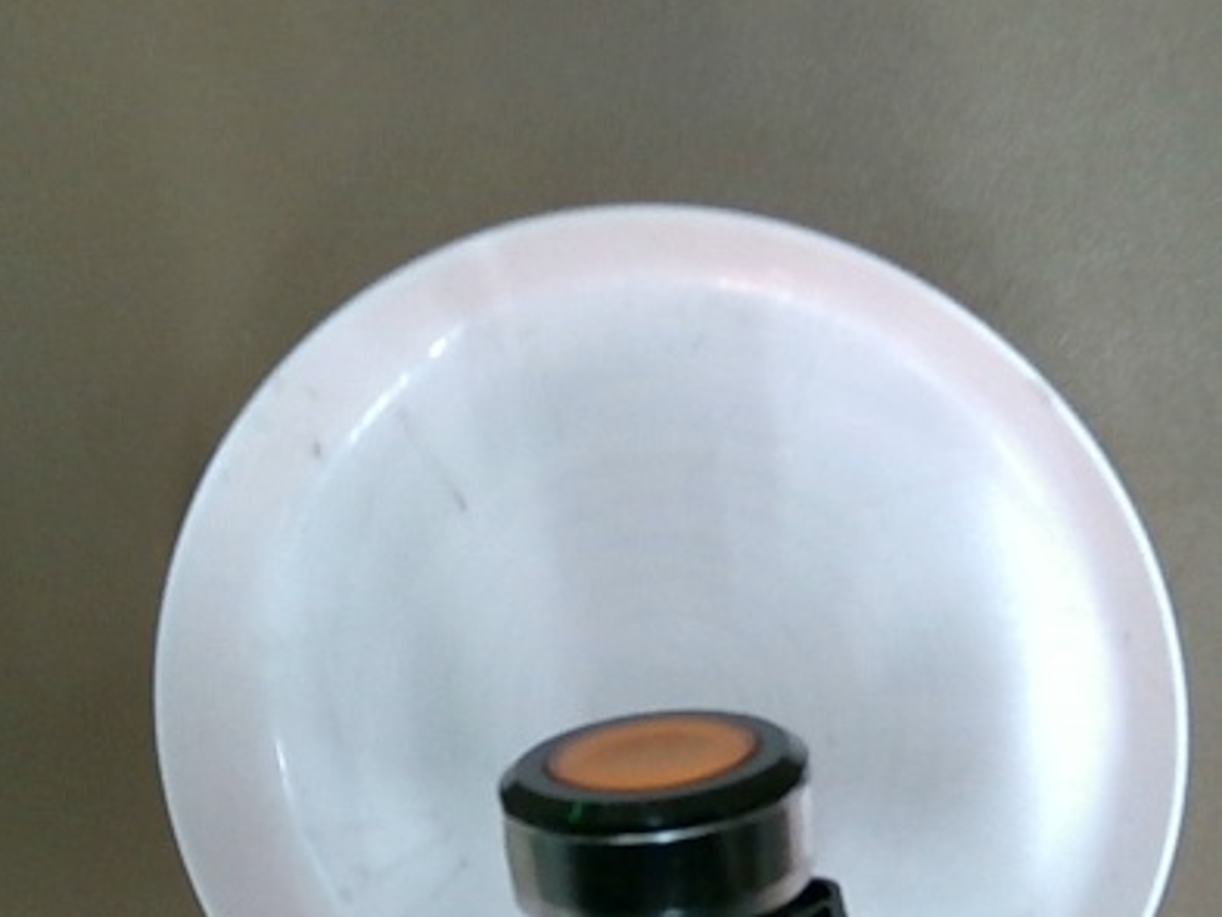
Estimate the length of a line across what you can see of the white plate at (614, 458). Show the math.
Real span: about 18.3 cm
Edges: (160, 651), (1180, 672)
Span in pixels = sqrt((1180 - 160)^2 + (672 - 651)^2) = 1020 px
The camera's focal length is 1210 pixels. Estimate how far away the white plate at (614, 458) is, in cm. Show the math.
Distance from the camera = focal length * real span / span in pixels = 1210 * 18.3 / 1020 = 21.7 cm
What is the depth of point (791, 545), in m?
0.220
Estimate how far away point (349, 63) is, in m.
0.215
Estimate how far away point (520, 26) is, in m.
0.211
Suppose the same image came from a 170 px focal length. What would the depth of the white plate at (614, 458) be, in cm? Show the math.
Distance from the camera = focal length * real span / span in pixels = 170 * 18.3 / 1020 = 3.0 cm
